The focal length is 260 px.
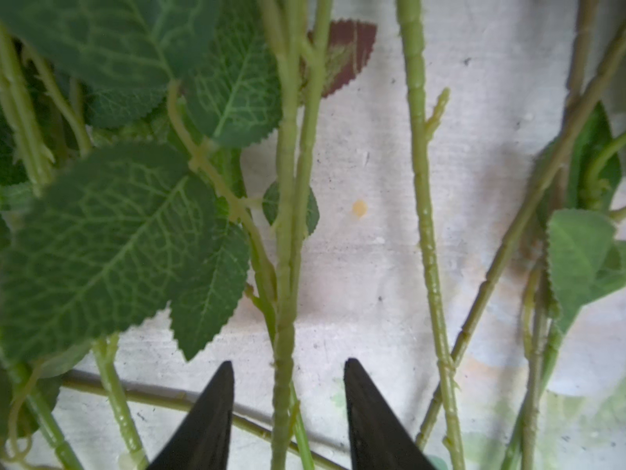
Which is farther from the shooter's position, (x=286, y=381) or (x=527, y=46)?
(x=527, y=46)

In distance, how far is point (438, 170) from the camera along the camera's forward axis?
11.5 centimetres

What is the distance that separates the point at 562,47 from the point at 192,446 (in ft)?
0.587

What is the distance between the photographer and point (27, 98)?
0.074 m

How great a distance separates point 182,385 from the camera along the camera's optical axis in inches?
4.62

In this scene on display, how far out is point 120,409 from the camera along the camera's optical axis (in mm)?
97

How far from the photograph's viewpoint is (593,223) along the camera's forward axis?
9.5 centimetres

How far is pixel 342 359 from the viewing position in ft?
0.408

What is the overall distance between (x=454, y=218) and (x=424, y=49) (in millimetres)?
66

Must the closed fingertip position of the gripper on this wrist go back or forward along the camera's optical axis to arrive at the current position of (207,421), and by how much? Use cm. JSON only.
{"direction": "back", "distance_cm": 2.9}

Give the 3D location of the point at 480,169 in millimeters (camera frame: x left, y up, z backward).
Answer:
(-70, 26, -117)

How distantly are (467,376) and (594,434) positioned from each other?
7.3 centimetres

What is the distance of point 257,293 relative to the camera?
114 mm

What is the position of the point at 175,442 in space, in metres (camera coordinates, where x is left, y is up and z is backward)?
(0.033, -0.046, -0.061)

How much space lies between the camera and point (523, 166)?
0.387ft

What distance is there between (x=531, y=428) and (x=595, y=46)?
14.6cm

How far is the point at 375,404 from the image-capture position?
0.075 m

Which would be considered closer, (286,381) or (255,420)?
(286,381)

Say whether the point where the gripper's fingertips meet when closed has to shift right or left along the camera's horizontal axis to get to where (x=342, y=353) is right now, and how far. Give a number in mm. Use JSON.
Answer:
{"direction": "right", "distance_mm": 21}

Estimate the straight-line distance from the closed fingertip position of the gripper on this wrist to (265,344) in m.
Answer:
0.027

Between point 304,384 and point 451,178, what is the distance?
0.108m

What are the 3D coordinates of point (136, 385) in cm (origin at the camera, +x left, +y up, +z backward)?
(8.0, -6.3, -11.5)

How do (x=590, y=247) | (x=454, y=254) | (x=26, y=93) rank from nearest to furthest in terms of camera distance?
(x=26, y=93)
(x=590, y=247)
(x=454, y=254)

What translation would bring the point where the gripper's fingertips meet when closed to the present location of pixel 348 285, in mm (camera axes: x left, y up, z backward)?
(-23, 27, -23)

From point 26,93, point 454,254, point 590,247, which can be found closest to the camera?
point 26,93

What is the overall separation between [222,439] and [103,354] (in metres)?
0.053
